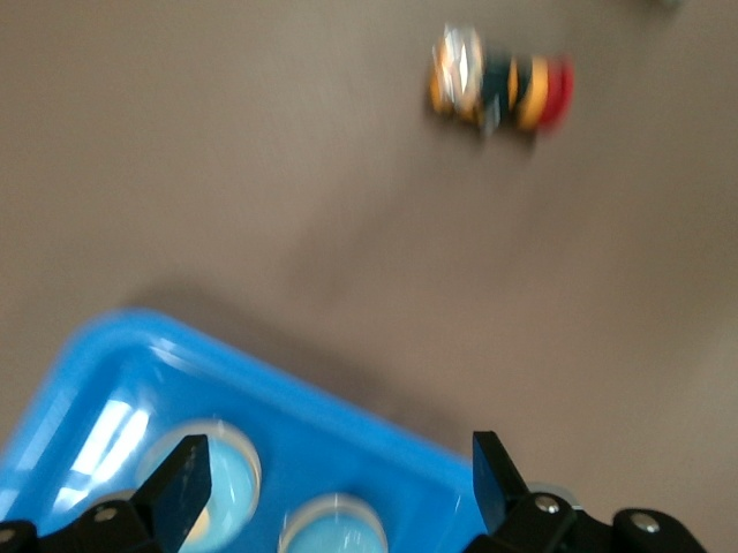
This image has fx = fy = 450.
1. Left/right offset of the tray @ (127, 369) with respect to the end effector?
Probably 11.8 cm left.
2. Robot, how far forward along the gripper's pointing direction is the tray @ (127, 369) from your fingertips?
Still 7.4 cm.
